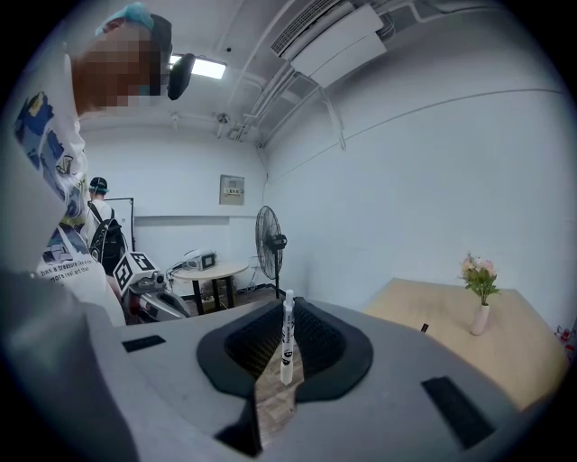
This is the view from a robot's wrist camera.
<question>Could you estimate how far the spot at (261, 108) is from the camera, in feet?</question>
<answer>The spot at (261, 108) lies at roughly 5.4 feet from the camera.</answer>
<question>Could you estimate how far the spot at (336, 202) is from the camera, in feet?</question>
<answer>The spot at (336, 202) lies at roughly 4.6 feet from the camera.</answer>
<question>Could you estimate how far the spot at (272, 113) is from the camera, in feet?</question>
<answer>The spot at (272, 113) lies at roughly 6.1 feet from the camera.</answer>
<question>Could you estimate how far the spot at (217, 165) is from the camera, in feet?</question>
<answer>The spot at (217, 165) lies at roughly 7.1 feet from the camera.</answer>
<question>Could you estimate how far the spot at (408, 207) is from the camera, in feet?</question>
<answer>The spot at (408, 207) lies at roughly 2.8 feet from the camera.</answer>
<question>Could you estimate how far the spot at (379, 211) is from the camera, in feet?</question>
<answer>The spot at (379, 211) lies at roughly 3.4 feet from the camera.</answer>
